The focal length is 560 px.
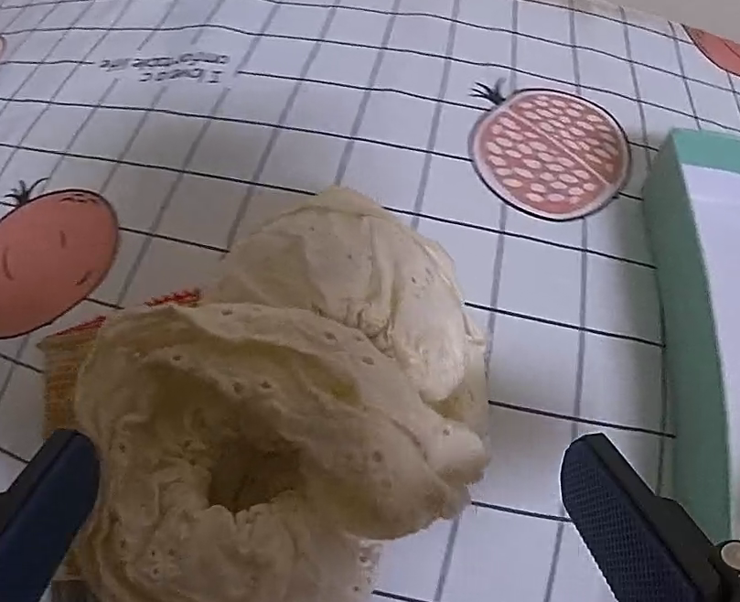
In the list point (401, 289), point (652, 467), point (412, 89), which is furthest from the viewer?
point (412, 89)

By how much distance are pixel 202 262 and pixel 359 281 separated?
0.256 ft

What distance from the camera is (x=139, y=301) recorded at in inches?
6.76

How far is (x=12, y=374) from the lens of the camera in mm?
158

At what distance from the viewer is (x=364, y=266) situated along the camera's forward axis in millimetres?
123

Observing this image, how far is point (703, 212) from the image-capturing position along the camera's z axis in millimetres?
183

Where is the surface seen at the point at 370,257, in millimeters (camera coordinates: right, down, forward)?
(0, -10, 125)

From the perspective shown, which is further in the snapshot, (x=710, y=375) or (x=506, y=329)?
(x=506, y=329)

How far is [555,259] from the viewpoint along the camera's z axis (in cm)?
17.8

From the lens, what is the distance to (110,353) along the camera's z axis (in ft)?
0.352

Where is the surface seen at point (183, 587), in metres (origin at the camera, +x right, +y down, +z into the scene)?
(-0.034, 0.055, 0.094)

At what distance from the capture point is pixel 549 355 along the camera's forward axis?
16.3cm

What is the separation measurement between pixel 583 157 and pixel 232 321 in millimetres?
153

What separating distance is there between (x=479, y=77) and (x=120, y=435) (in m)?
0.195

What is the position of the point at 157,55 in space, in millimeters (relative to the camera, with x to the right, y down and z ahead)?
(-99, -115, 233)

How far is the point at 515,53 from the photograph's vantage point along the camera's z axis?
0.753 ft

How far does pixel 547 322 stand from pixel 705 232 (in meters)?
0.076

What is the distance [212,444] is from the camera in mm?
106

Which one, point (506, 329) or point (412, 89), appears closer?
point (506, 329)

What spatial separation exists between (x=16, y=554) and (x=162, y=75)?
8.48 inches

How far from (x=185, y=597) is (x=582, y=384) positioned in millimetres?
121

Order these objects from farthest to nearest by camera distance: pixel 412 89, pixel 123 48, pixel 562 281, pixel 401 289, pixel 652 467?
pixel 123 48
pixel 412 89
pixel 562 281
pixel 652 467
pixel 401 289

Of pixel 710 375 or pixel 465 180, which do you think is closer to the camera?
pixel 710 375
